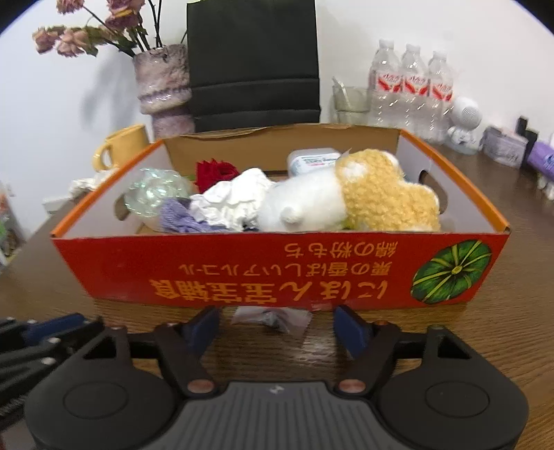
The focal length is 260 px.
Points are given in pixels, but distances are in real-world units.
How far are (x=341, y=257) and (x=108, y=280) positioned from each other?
166 millimetres

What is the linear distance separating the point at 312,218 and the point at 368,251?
0.057 meters

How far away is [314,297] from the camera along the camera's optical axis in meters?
0.157

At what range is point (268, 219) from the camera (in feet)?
0.604

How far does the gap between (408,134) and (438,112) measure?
30.6 centimetres

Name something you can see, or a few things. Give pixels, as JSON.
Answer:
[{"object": "small clear bag", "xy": [274, 318]}]

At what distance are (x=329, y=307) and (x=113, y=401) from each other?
0.141 m

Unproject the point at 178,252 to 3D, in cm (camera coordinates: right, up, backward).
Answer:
(-5.5, -0.2, -13.6)

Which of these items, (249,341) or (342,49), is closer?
(249,341)

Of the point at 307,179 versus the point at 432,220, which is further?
the point at 307,179

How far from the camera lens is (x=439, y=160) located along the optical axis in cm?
20.3

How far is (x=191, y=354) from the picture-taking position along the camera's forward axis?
7.1 centimetres

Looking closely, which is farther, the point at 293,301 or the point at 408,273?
the point at 293,301

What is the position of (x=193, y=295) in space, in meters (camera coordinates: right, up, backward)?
(-0.056, -0.031, -0.164)

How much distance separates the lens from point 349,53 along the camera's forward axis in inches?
16.80

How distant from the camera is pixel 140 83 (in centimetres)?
40.6

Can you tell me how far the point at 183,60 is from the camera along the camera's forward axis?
41.1 cm

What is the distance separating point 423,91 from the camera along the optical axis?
15.87 inches
